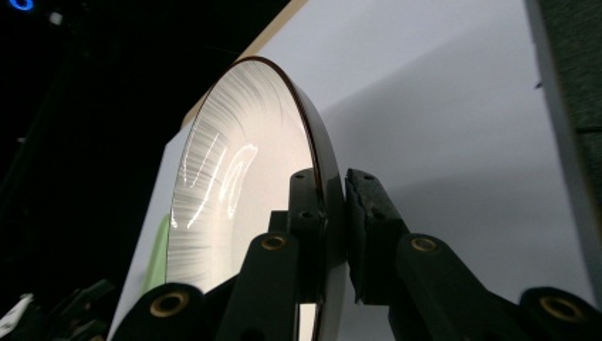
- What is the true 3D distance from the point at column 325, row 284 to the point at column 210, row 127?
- 16 cm
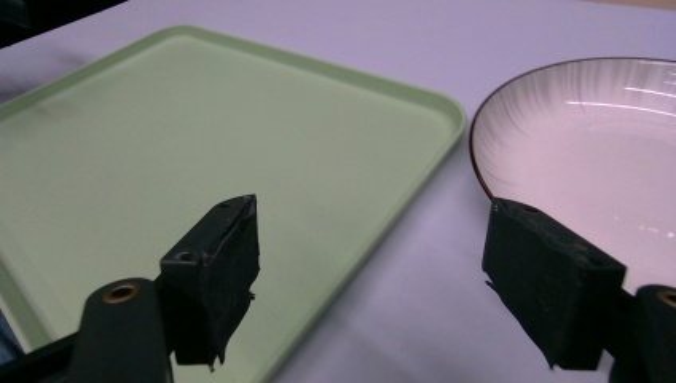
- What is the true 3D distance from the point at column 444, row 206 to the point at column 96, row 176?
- 25 cm
